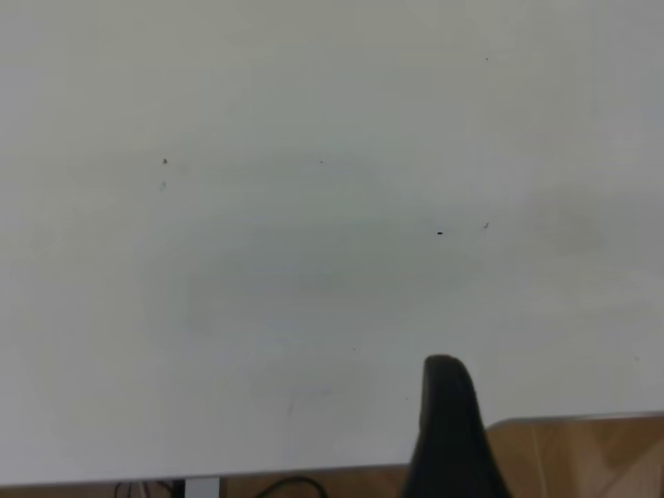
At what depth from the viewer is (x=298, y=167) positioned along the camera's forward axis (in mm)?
480

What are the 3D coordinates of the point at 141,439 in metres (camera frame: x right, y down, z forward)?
(-0.124, 0.115, 0.401)

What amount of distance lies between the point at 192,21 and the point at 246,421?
0.331m

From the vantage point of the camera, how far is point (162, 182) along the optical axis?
47.2 cm

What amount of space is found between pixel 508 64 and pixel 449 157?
0.103 metres

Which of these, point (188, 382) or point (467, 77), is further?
point (467, 77)

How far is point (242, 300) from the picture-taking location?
437 millimetres

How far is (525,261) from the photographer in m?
0.454

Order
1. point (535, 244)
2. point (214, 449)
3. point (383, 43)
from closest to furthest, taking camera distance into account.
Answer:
point (214, 449) → point (535, 244) → point (383, 43)

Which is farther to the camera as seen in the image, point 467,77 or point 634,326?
point 467,77

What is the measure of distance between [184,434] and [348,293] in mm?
141

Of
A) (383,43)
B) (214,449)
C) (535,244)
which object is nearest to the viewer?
(214,449)

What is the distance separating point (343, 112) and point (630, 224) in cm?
22.9

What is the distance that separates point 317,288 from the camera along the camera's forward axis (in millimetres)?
442

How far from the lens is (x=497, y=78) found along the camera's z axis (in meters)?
0.516

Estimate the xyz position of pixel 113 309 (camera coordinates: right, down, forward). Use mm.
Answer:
(-152, 36, 432)

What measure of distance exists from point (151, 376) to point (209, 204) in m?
0.129

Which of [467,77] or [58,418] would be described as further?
[467,77]

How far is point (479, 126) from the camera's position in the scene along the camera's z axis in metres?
0.498

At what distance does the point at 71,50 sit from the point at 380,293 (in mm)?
319

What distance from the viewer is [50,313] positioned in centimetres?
43.0

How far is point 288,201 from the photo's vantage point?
468 mm

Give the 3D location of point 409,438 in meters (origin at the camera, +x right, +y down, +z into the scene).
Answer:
(0.045, 0.116, 0.406)
